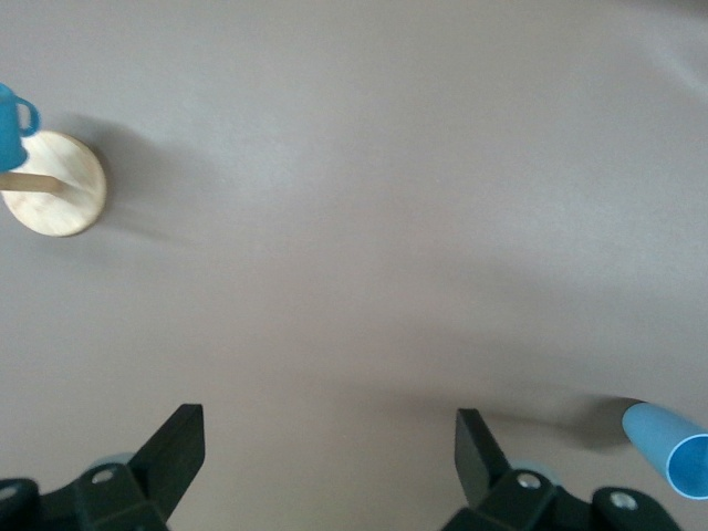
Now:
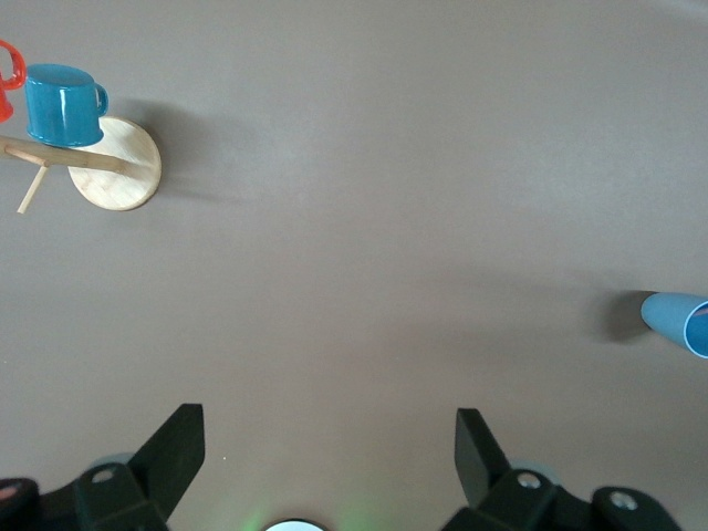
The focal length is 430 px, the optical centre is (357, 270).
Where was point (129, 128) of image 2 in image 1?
[73, 148]
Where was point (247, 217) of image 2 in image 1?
[195, 261]
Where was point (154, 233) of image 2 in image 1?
[90, 266]
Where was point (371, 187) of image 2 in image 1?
[337, 246]
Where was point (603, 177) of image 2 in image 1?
[599, 268]
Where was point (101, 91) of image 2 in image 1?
[32, 109]
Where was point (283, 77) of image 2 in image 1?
[253, 112]
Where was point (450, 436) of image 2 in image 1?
[395, 527]
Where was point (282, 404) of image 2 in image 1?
[213, 468]
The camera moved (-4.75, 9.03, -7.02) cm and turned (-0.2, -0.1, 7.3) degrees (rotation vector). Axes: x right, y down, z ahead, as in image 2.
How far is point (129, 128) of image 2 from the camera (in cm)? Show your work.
Match in image 1: (73, 148)
Lens distortion: small
With the camera's turn undone = (73, 148) rotated by (0.2, 0.1, -7.3) degrees = (61, 184)
Disparity in x = 61 − 129 = -68 px
Pixels from centre = 61 − 357 = -296 px
Depth = (focal length × move right − pixels from centre × move ahead) ÷ disparity = (430 × (-4.75) − (-296) × (-7.02)) ÷ (-68) = (-2042.5 − 2077.92) ÷ (-68) = -4120.42 ÷ (-68) = 60.6 cm
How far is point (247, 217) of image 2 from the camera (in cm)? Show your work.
Match in image 1: (195, 261)
Lens distortion: small
With the camera's turn undone = (195, 261) rotated by (0.2, 0.1, -7.3) degrees = (196, 280)
Disparity in y = 280 − 217 = 63 px
Pixels from centre = 280 − 270 = 10 px
Depth = (focal length × move down − pixels from centre × move ahead) ÷ disparity = (430 × 9.03 − 10 × (-7.02)) ÷ 63 = (3882.9 − (-70.2)) ÷ 63 = 3953.1 ÷ 63 = 62.7 cm
